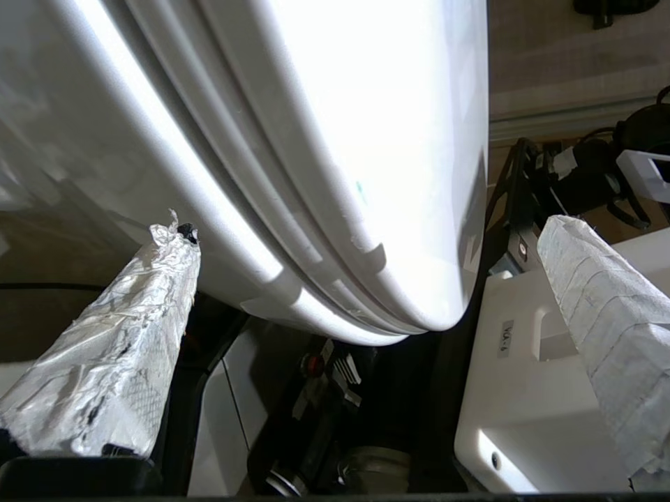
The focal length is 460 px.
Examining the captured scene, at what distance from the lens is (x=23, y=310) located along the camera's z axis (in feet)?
1.689

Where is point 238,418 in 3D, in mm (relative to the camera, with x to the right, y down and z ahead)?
(-85, 148, 391)

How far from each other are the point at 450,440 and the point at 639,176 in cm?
39.4

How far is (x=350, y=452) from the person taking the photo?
0.415 m

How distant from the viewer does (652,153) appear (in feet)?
1.619

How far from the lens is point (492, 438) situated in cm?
30.5

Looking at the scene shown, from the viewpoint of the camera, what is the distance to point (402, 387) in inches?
16.55

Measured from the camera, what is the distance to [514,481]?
31.0cm

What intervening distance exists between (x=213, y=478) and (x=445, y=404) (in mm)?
198

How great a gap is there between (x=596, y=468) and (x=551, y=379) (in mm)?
66

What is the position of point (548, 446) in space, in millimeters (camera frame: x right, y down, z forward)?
(140, 129, 293)

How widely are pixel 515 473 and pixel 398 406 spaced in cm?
12.0

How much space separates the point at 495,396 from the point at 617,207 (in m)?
0.348

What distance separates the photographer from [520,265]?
45.0cm

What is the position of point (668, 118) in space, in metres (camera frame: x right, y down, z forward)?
(0.360, -0.144, 0.485)

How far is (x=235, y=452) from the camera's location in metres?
0.386

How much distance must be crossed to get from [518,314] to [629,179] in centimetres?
28.9

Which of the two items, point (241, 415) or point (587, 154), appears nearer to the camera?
point (241, 415)

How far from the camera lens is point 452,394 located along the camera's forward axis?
34.2 centimetres

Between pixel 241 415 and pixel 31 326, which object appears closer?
pixel 241 415
